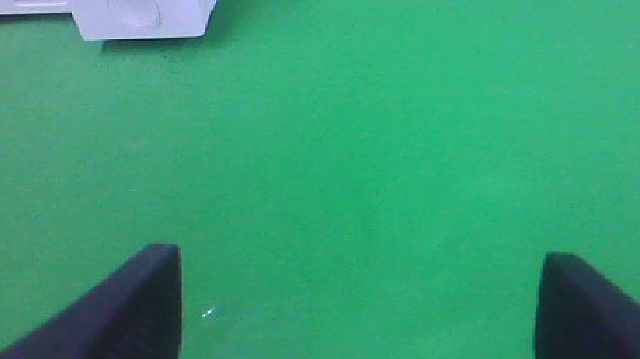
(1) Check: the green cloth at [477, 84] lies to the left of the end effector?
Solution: nope
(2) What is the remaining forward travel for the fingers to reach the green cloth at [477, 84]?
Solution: around 36.7 centimetres
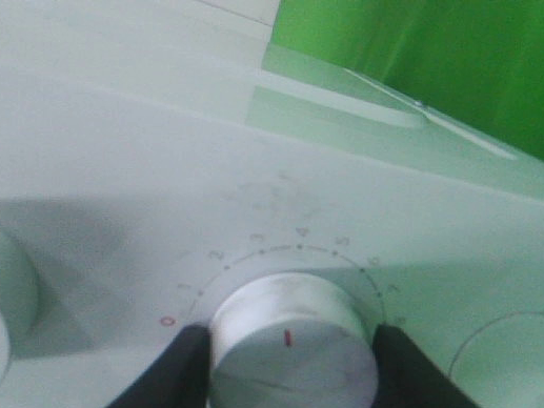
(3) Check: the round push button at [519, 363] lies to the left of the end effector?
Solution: nope
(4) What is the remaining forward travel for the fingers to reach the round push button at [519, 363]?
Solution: around 1.3 centimetres
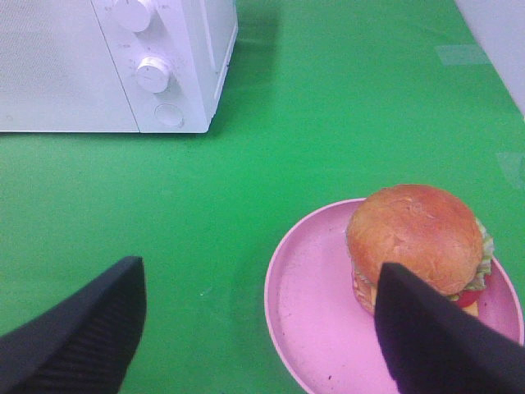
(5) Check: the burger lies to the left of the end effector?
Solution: nope
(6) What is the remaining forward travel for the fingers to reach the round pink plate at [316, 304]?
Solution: around 20.4 centimetres
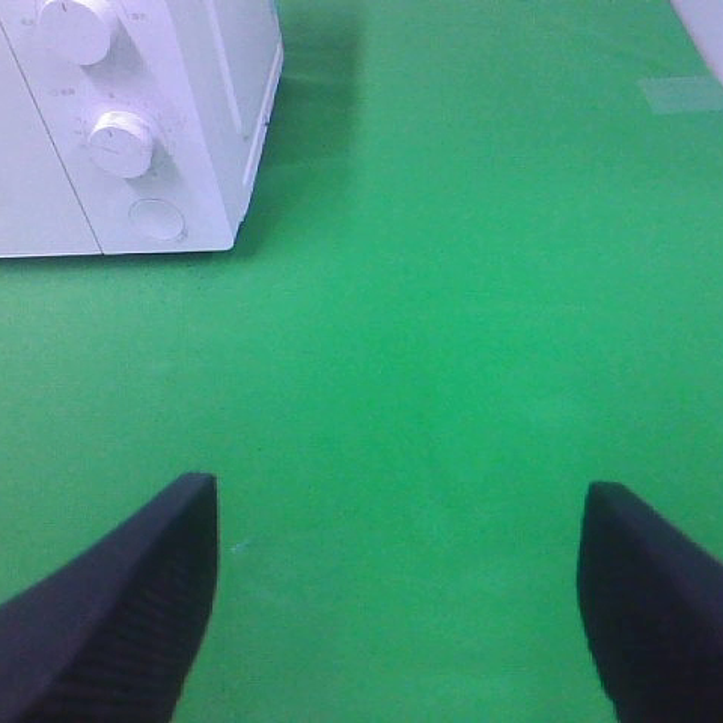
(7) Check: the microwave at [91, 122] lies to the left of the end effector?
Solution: yep
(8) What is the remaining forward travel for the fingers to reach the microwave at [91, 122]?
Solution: around 37.1 centimetres
